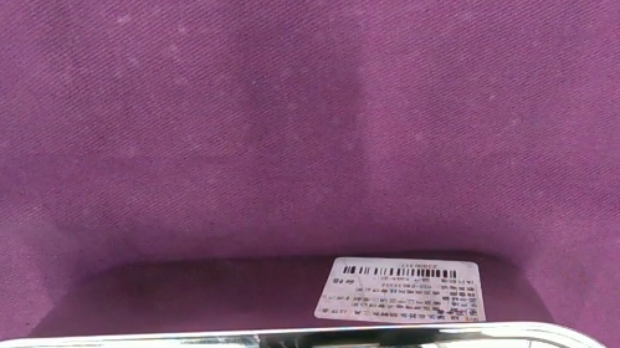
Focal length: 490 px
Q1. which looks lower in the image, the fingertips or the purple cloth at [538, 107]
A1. the fingertips

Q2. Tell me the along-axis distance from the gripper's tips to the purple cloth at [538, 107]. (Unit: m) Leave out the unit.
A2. 0.025

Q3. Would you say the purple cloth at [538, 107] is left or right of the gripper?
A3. right

